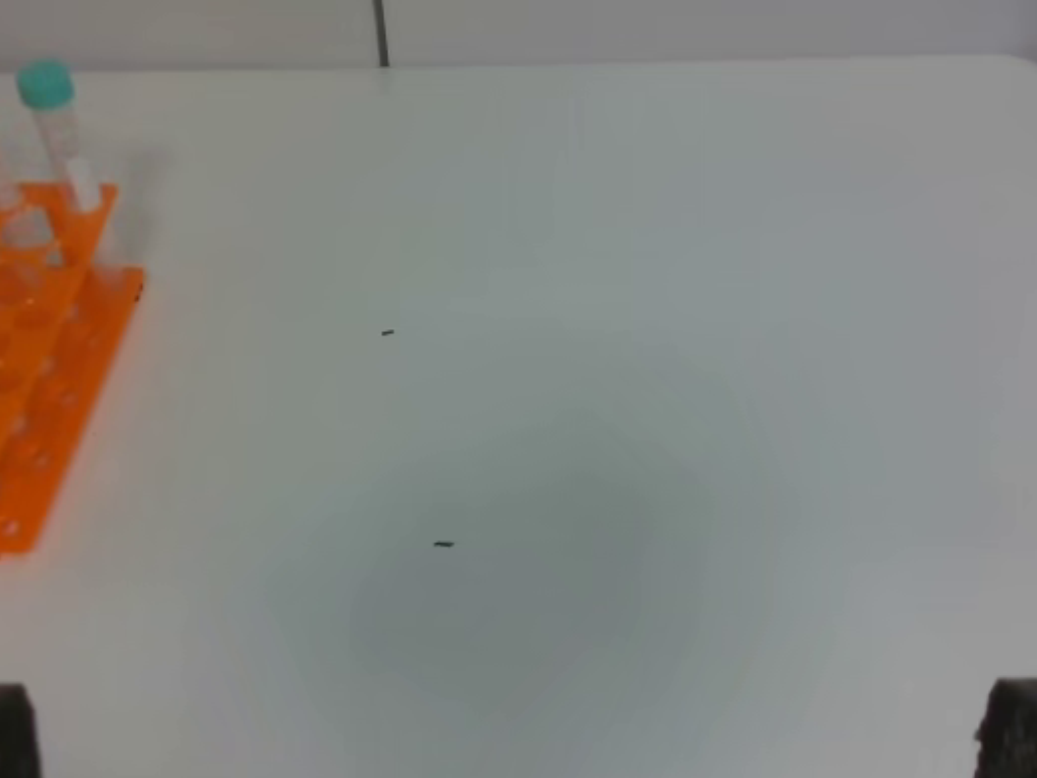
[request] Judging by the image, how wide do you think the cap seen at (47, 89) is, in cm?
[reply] Around 2.1 cm across.
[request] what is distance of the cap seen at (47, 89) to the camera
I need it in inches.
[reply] Roughly 19.6 in from the viewpoint.
